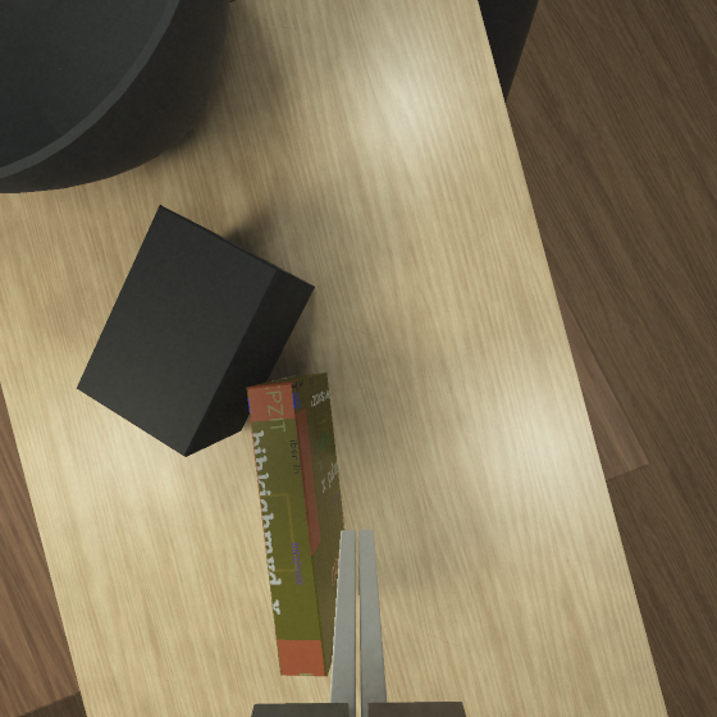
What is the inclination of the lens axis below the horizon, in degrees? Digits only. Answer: 80
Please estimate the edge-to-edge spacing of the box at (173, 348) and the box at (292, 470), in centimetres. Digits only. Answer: 1.1
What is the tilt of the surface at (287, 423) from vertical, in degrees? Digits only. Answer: 90
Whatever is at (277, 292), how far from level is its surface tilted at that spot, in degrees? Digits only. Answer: 90
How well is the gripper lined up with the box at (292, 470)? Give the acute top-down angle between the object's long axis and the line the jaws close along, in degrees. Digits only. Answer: 84
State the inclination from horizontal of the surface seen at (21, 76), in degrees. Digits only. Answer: 54
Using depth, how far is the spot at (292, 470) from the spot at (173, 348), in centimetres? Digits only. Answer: 7.6
